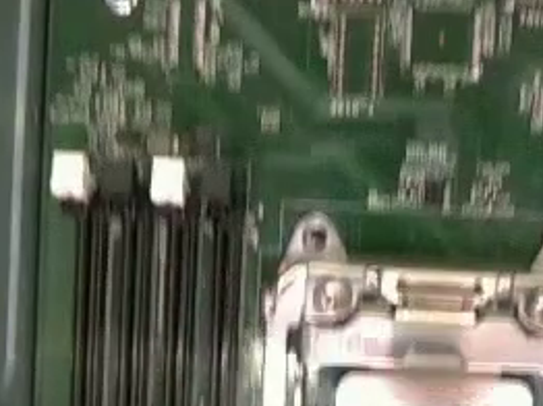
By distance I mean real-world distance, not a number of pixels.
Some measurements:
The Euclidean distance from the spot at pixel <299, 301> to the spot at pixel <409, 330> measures 25 mm.
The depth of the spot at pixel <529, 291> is 175 mm.
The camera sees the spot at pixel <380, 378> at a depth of 180 mm.
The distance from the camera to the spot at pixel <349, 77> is 181 mm.
